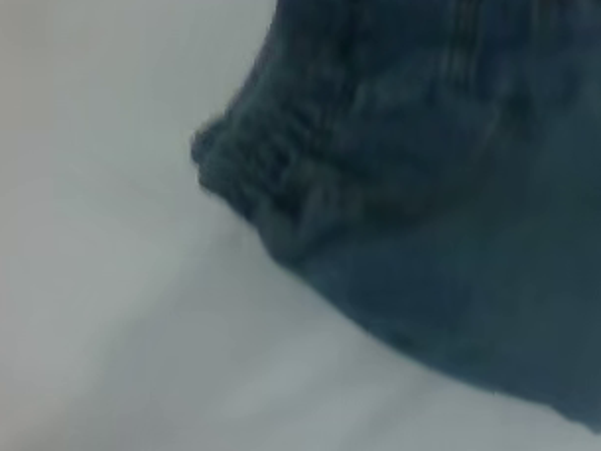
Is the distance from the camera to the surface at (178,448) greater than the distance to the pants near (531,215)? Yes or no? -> Yes.
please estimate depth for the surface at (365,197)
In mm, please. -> 565 millimetres.
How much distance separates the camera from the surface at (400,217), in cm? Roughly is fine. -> 55 centimetres.
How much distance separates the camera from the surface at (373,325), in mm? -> 561 millimetres.
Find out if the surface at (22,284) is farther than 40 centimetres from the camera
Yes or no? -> Yes.
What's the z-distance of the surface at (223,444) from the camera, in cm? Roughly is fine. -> 60 centimetres.
